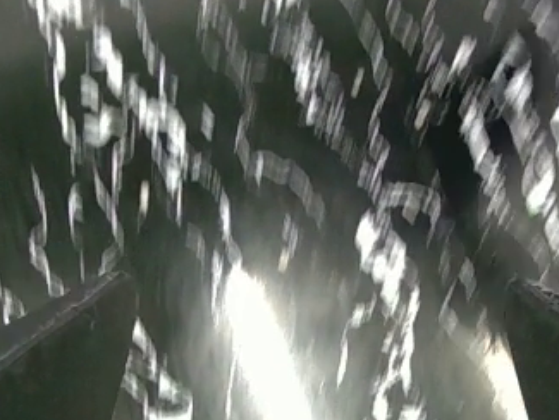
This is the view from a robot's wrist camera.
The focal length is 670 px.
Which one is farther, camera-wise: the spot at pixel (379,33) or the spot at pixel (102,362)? the spot at pixel (379,33)
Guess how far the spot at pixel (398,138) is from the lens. ~44 centimeters
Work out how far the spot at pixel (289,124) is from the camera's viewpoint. ~42 centimeters
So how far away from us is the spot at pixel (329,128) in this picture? ~43 centimeters
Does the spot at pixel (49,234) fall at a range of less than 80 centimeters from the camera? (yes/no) yes
